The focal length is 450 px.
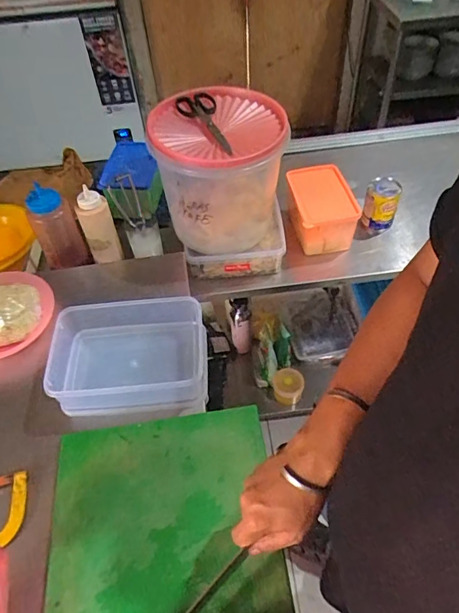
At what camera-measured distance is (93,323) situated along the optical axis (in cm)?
77.2

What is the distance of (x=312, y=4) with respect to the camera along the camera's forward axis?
2.197 meters

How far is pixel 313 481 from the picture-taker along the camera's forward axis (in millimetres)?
466

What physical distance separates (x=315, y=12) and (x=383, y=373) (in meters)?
2.364

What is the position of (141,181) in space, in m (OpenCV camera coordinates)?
(-0.203, -0.287, 1.023)

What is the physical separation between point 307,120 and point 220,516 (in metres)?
2.368

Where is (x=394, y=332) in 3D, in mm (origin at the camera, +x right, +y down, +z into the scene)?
(185, 29, 501)

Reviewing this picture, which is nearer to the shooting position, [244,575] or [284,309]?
[244,575]

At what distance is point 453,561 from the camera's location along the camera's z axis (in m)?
0.287

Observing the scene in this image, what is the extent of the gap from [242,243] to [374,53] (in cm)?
171.0

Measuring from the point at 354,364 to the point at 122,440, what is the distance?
0.356 m

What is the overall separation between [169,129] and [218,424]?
21.07 inches

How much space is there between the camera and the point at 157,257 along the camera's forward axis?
3.002 feet

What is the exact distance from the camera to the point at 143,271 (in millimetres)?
926

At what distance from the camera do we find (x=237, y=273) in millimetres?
952

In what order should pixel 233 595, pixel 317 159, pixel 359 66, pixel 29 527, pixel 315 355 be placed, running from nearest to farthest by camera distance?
1. pixel 233 595
2. pixel 29 527
3. pixel 317 159
4. pixel 315 355
5. pixel 359 66

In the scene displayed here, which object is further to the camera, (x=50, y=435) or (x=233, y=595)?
(x=50, y=435)

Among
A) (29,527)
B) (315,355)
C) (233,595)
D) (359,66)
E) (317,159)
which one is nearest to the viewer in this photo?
(233,595)

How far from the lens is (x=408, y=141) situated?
126.0 cm

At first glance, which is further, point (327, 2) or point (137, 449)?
point (327, 2)

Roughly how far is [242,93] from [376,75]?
1551mm

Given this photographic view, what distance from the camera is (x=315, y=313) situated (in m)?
1.598

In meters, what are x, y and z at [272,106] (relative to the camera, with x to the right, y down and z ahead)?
(0.081, -0.379, 0.845)
